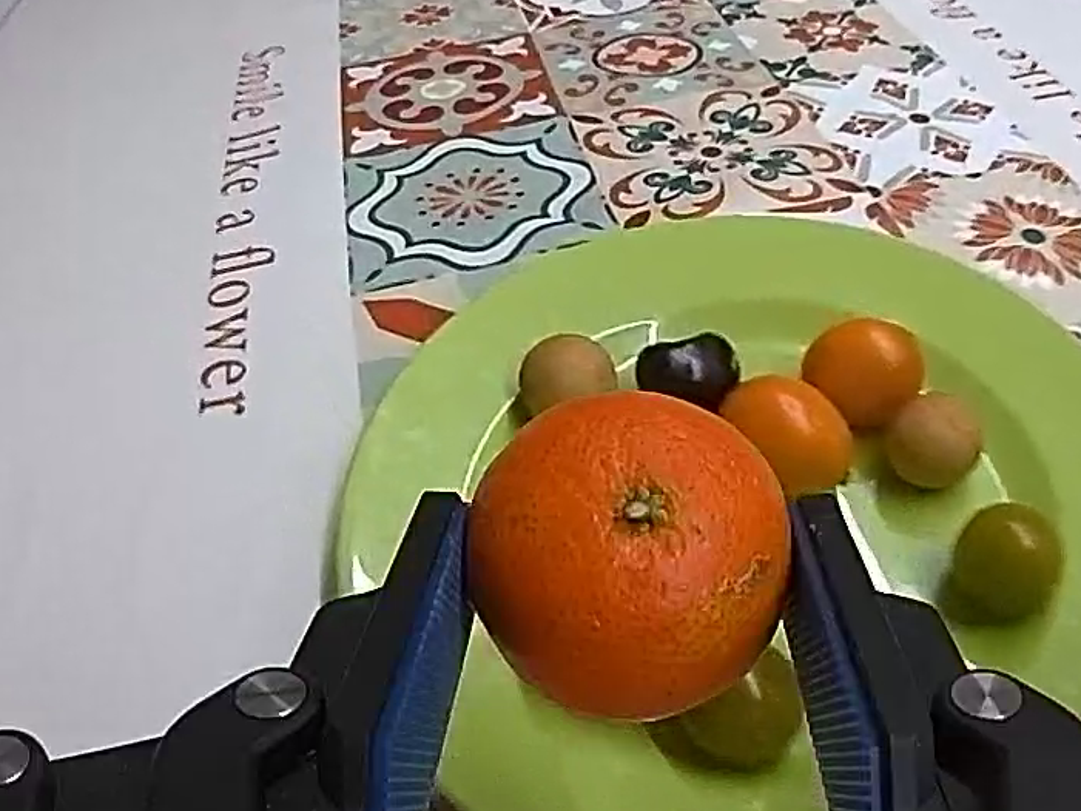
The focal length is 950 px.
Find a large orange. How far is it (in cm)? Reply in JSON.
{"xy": [633, 526], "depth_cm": 9.9}
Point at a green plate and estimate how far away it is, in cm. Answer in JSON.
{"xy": [589, 797], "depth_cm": 17.6}
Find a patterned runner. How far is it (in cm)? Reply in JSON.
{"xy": [580, 39], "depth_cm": 47.3}
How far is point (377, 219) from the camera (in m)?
0.36
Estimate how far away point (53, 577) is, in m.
0.23
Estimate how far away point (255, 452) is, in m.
0.27
